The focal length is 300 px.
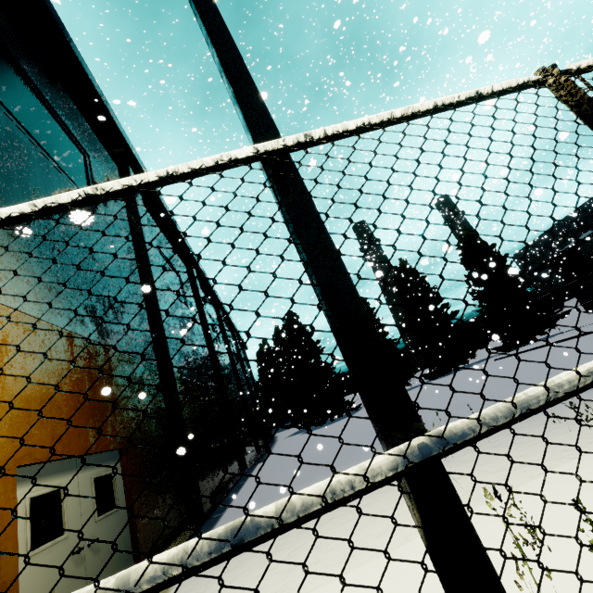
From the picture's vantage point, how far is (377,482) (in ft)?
3.29

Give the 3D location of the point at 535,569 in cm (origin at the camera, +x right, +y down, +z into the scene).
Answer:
(179, 205, 223)

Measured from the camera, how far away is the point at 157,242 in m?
17.1

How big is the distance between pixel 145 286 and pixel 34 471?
10.8 ft

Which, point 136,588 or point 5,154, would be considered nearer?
point 136,588

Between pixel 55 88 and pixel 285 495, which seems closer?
pixel 285 495

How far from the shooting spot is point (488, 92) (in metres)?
1.81

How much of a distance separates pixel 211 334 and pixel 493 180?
60.8 feet

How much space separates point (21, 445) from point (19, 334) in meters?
5.53

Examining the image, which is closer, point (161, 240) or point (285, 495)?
point (285, 495)

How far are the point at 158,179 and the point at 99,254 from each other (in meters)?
9.31

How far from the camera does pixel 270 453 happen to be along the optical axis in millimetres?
1027

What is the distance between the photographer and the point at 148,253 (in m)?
12.6

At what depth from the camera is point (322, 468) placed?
9.77 meters

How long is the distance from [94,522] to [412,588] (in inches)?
229

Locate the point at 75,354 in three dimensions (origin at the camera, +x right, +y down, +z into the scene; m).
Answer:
(-4.72, 1.24, 6.34)

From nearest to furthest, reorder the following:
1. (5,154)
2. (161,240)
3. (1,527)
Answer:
(1,527) → (5,154) → (161,240)

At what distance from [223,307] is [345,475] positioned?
3280 cm

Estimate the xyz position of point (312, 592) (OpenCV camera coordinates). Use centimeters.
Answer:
(17, 303, 304)

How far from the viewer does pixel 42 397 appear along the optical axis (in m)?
5.07

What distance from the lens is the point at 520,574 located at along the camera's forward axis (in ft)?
6.70

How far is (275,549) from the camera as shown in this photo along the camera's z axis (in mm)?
4875

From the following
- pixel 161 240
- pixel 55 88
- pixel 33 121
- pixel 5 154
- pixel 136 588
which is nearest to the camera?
pixel 136 588
